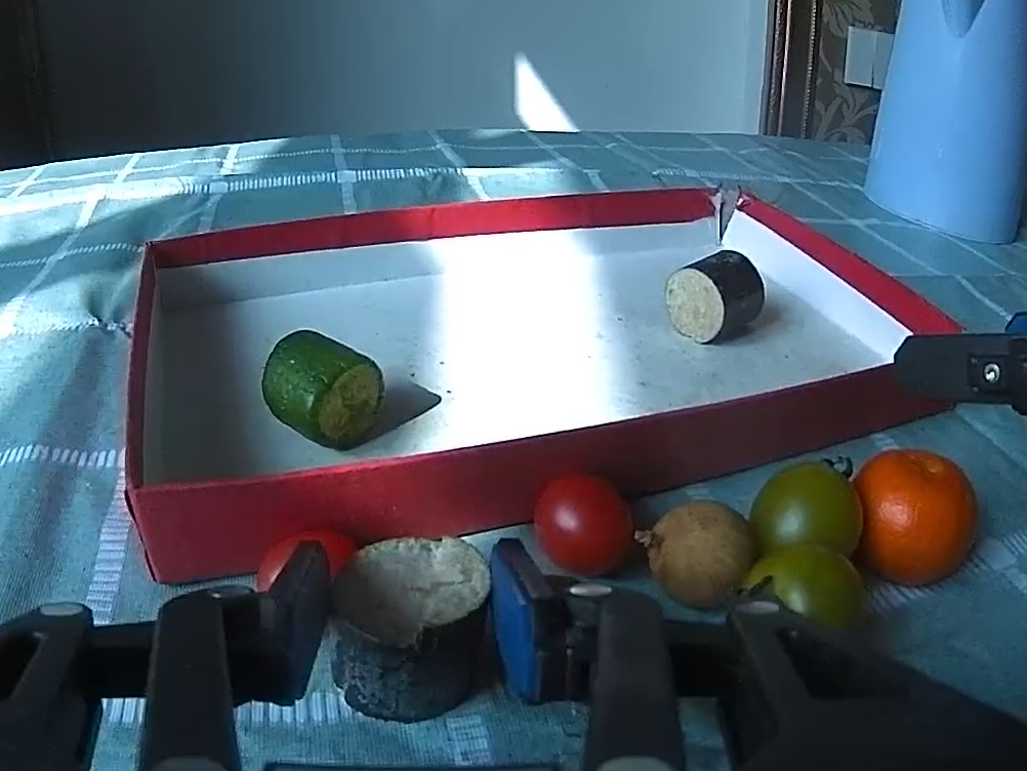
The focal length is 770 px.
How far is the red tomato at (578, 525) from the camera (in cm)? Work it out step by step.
Actual span ~ 2.6 cm
Endpoints: (534, 525), (633, 525)
Span in pixels = 633 - 534 = 99 px
Depth = focal length * actual span / span in pixels = 770 * 2.6 / 99 = 20.2 cm
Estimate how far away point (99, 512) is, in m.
0.219
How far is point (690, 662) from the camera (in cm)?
9.0
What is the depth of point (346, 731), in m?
0.152
